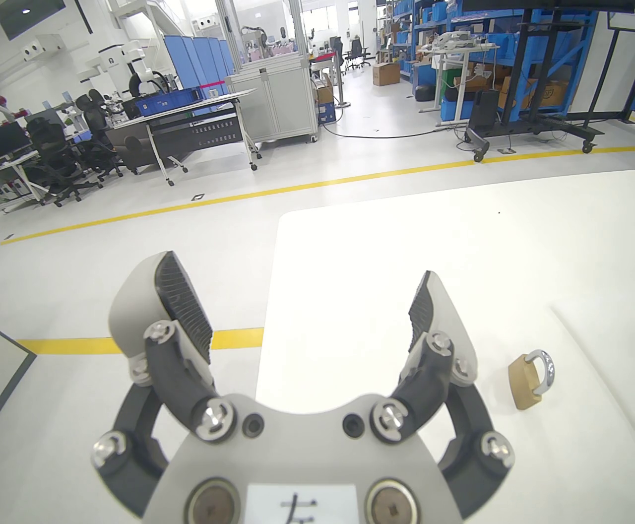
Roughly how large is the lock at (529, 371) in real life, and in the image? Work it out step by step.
Physical size ≈ 4.3 cm
Edge pixels: (523, 354), (540, 400)
Size in the image = √((540 − 523)² + (400 − 354)²) = 49 px
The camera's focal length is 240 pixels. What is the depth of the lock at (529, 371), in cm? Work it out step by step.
Depth = focal length × physical size ÷ size in the image = 240 × 4.3 ÷ 49 = 21.1 cm
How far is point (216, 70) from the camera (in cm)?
528.7
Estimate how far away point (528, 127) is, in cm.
196.8
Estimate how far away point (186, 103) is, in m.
2.33
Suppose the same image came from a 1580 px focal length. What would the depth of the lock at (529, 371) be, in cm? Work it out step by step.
Depth = focal length × physical size ÷ size in the image = 1580 × 4.3 ÷ 49 = 138.7 cm
